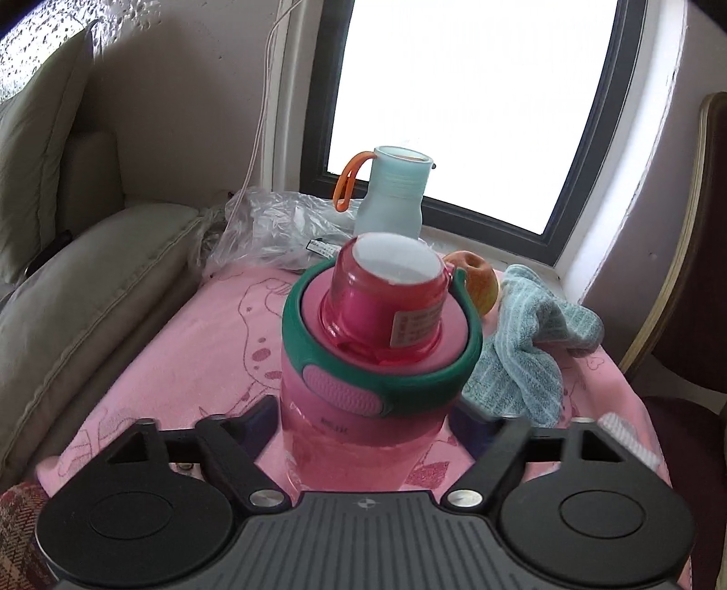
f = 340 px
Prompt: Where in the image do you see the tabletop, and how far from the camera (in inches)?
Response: x=181, y=363, 10.5 inches

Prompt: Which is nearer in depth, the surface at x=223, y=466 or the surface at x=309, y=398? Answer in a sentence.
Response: The surface at x=223, y=466 is nearer the lens.

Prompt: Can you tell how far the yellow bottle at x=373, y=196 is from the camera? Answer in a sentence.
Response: I'd need a view that shows the yellow bottle, and this one doesn't.

